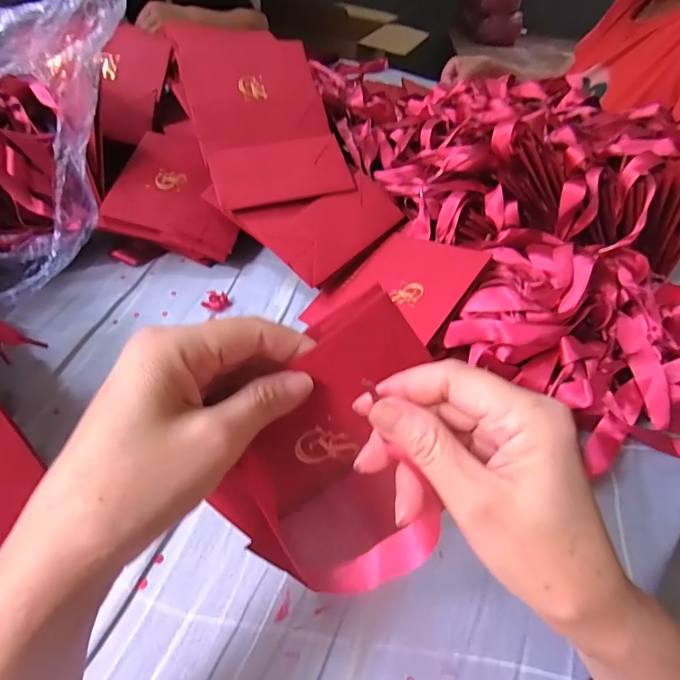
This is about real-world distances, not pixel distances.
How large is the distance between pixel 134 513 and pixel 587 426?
1.123 feet

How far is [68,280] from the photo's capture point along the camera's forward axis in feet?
1.474

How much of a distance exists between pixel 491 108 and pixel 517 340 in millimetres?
319

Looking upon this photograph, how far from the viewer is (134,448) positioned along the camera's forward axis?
0.457 ft

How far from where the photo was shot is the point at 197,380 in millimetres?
165

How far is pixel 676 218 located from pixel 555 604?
1.528 ft

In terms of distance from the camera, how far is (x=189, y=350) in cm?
16.1

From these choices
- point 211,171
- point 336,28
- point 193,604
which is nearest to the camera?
point 193,604

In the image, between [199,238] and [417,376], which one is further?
[199,238]

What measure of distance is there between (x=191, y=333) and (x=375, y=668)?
0.219m

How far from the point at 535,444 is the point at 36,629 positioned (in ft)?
0.563

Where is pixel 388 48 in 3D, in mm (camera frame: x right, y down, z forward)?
(181, -1075, 1602)

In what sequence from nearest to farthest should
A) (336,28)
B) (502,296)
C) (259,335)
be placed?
(259,335) < (502,296) < (336,28)

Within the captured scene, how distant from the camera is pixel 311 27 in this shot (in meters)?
1.583

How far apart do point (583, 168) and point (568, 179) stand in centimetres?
2.2

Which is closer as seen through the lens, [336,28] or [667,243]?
[667,243]

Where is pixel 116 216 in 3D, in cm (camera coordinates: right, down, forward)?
(-23.5, -13.0, 45.6)

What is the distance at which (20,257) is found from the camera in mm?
417

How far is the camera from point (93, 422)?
144mm

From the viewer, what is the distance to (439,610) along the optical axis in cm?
26.4

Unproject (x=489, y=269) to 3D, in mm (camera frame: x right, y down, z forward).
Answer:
(140, -66, 407)

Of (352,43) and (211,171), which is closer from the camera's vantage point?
(211,171)

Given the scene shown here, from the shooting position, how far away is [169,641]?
248mm
